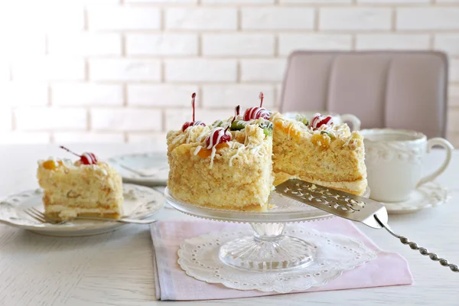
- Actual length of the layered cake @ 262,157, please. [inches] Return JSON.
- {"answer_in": 9}
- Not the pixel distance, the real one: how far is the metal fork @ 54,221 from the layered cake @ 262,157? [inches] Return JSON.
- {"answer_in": 11}
